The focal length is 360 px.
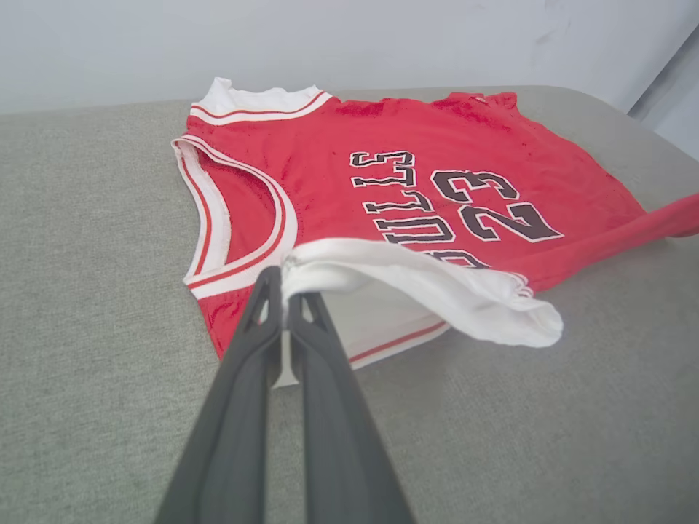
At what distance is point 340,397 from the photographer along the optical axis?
6.5cm

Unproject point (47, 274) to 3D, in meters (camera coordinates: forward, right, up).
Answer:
(0.209, -0.199, -0.008)

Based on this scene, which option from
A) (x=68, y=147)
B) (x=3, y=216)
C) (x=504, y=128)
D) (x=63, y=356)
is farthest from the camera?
(x=504, y=128)

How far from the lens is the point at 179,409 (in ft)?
0.605

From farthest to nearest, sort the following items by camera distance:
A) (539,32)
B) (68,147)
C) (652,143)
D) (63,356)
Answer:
(539,32), (652,143), (68,147), (63,356)

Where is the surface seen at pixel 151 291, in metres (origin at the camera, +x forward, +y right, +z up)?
(0.218, -0.128, -0.019)

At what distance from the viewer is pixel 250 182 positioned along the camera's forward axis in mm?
296

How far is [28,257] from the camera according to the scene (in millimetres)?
212

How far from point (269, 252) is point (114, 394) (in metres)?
0.128

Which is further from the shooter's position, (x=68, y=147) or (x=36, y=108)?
(x=36, y=108)

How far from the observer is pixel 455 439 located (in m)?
0.217

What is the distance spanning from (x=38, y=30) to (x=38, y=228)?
389 mm

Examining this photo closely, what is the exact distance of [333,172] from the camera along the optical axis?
0.329m

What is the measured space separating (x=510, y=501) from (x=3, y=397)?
11.12 inches

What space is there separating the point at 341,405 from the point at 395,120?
406 millimetres

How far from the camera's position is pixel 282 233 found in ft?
0.866

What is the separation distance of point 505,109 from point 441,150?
0.505ft

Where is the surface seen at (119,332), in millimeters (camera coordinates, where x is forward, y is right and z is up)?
(199, -138, -43)

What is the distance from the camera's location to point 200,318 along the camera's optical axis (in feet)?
0.708

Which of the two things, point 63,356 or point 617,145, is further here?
point 617,145

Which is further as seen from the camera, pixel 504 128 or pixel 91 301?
pixel 504 128

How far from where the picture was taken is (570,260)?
30.6 cm

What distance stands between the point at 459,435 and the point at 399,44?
65.1cm
